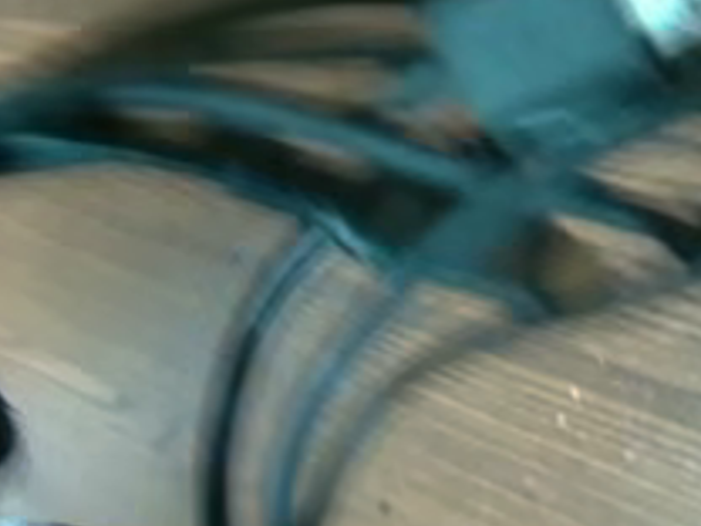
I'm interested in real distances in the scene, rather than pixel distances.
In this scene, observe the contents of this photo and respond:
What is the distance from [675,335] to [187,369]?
22.7 centimetres

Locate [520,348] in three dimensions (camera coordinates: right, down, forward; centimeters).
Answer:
(4.4, 2.2, 28.1)

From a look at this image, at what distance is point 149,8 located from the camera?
344 millimetres

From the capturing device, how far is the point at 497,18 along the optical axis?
0.334 ft

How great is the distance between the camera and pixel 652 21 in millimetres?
96

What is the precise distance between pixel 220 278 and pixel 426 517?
0.10m

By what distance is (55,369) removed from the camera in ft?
1.71

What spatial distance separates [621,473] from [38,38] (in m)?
0.26

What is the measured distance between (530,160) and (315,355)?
25.1 cm

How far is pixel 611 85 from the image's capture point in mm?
100

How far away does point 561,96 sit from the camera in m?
0.10

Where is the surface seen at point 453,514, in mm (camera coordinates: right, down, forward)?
(31, 75, 332)

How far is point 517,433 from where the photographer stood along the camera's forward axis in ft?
0.97

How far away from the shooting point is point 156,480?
19.01 inches

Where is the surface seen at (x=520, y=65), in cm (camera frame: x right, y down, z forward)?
(1.6, -1.9, 10.2)

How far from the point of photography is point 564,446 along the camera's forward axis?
28.3 cm

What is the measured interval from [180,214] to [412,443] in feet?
0.38

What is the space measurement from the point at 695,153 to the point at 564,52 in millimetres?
129
